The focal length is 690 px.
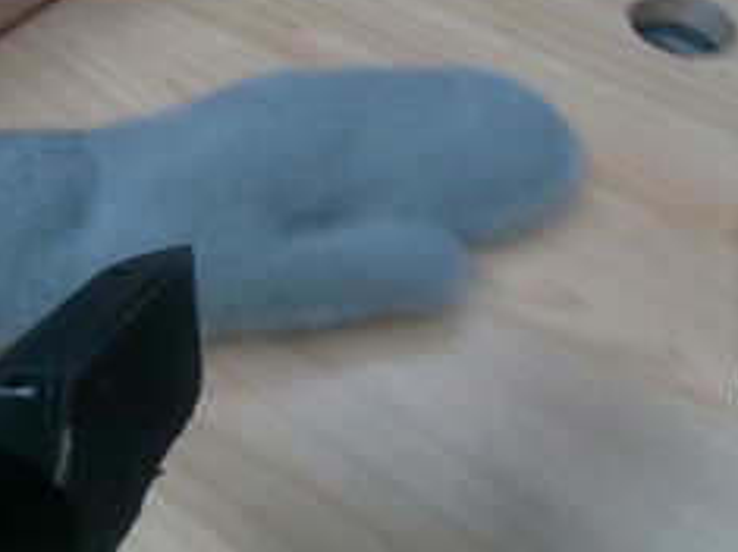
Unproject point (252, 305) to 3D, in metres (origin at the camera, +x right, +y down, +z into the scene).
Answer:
(-0.033, 0.008, 0.196)

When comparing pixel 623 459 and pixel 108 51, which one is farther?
pixel 108 51

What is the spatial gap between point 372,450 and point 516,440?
0.04 meters

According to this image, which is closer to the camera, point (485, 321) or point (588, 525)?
point (588, 525)

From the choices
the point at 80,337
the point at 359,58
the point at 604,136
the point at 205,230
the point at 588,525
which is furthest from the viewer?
the point at 359,58

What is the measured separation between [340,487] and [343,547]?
0.02 meters

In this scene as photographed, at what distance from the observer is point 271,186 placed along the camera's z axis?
21.6cm

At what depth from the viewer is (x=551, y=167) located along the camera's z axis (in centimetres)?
23.1

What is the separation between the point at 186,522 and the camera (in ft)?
0.62

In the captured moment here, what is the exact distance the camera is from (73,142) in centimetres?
22.8

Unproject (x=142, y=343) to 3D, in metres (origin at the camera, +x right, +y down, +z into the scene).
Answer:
(-0.026, 0.008, 0.080)

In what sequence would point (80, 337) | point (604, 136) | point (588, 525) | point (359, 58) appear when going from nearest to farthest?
point (80, 337) → point (588, 525) → point (604, 136) → point (359, 58)

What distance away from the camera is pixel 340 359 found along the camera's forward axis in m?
0.21

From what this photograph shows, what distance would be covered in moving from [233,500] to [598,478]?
0.10 metres

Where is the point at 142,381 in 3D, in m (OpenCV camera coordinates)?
(-0.026, 0.012, 0.080)

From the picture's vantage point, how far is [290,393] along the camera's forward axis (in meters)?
0.21

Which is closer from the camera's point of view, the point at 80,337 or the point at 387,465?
the point at 80,337

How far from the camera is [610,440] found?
19.8 centimetres

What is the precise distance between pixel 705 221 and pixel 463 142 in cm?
9.4

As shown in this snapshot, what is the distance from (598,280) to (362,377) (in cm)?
8.6

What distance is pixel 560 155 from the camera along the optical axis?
0.766ft

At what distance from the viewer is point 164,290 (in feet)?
0.28

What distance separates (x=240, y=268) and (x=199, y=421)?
0.05m
